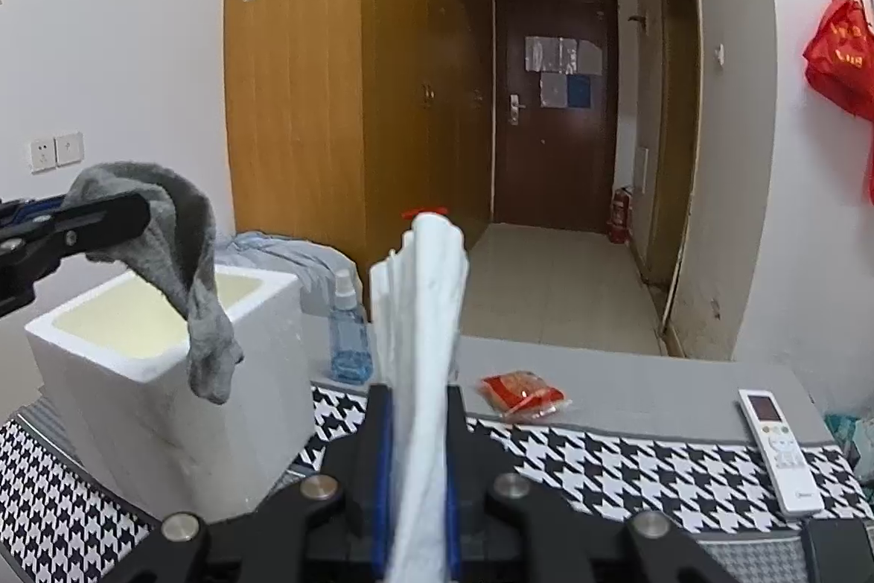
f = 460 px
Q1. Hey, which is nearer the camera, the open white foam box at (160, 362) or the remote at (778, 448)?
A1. The open white foam box is closer.

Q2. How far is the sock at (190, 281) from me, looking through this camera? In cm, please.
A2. It's roughly 19.6 centimetres from the lens.

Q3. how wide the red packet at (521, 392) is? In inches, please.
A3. Around 2.8 inches across.

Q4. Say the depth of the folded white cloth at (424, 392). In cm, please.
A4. About 10.4 centimetres.

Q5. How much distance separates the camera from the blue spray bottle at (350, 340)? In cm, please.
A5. That's 48.9 centimetres.

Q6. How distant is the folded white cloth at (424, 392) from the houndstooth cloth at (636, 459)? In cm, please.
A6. That's roughly 35.6 centimetres.

